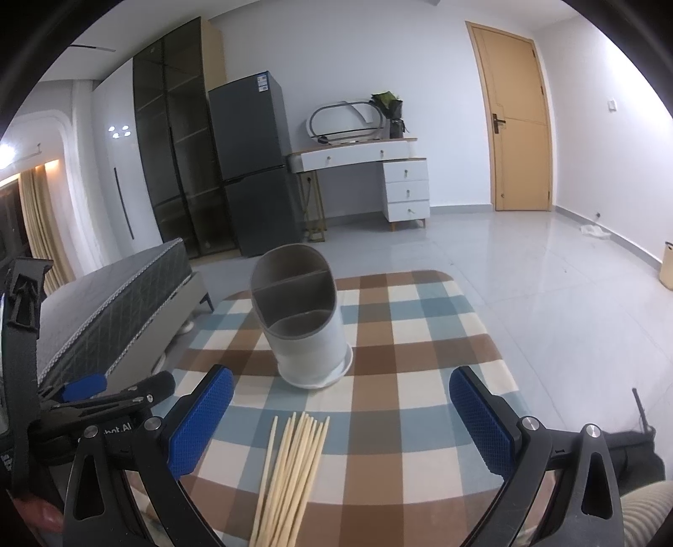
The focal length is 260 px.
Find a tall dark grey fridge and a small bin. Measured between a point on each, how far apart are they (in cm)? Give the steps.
Tall dark grey fridge: pixel (251, 131), depth: about 149.6 cm
Small bin: pixel (293, 289), depth: about 34.5 cm
Difference in the image plane: about 127.0 cm
Depth difference = 149.6 - 34.5 = 115.1 cm
Distance = sqrt(difference in the image plane^2 + depth difference^2) = sqrt(127.0^2 + 115.1^2) = 171.4 cm
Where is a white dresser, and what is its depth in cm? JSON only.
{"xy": [405, 177], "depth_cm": 176.5}
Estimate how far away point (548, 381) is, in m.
0.613
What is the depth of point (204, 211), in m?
1.868
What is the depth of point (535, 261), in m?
1.291
